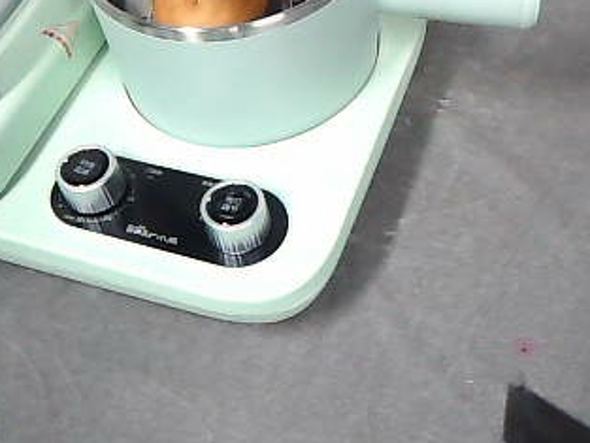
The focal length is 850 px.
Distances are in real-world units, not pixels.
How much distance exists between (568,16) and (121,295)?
1.129 feet

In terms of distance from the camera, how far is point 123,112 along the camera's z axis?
489mm

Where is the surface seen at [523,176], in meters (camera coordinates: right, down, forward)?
(0.132, -0.026, 0.501)

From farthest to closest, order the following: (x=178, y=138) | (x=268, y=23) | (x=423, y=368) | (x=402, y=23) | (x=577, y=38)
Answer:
1. (x=577, y=38)
2. (x=402, y=23)
3. (x=178, y=138)
4. (x=423, y=368)
5. (x=268, y=23)

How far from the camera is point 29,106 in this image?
1.527 ft

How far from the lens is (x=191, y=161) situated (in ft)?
1.511

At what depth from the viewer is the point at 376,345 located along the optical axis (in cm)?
44.6

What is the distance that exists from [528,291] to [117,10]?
0.841ft

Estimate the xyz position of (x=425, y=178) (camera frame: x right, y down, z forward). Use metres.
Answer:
(0.077, -0.026, 0.508)

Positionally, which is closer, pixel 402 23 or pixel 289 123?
pixel 289 123

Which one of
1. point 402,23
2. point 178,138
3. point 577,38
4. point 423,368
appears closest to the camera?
point 423,368

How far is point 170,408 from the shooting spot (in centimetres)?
43.7

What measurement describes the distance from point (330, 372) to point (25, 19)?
256 millimetres

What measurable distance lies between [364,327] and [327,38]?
15.2 centimetres

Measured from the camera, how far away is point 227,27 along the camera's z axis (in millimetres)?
396

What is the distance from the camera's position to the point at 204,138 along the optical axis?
18.10 inches

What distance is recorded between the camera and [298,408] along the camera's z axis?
430mm

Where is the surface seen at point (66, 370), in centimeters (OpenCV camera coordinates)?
(-12.4, 8.1, 45.5)

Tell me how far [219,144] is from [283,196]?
1.99 inches

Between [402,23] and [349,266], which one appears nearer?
[349,266]

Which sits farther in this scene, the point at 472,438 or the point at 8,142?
the point at 8,142

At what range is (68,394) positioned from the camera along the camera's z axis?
447 mm

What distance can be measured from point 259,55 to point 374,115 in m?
0.087
